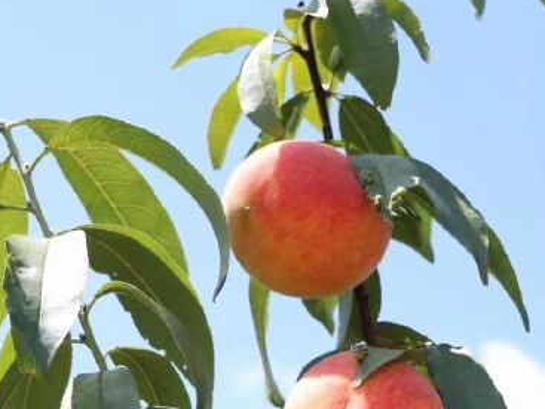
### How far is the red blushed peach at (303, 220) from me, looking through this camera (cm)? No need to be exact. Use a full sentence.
The camera sees the red blushed peach at (303, 220) at a depth of 86 cm.

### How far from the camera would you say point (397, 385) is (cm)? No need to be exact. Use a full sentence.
Measured from the camera, point (397, 385) is 83 cm away.

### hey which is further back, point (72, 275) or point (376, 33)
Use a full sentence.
Comparing point (72, 275) with point (376, 33), the object at greater depth is point (376, 33).

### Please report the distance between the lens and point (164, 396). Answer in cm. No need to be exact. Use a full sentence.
Point (164, 396) has a depth from the camera of 88 cm.

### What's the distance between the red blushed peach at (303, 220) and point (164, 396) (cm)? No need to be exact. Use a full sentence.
The red blushed peach at (303, 220) and point (164, 396) sit about 10 cm from each other.

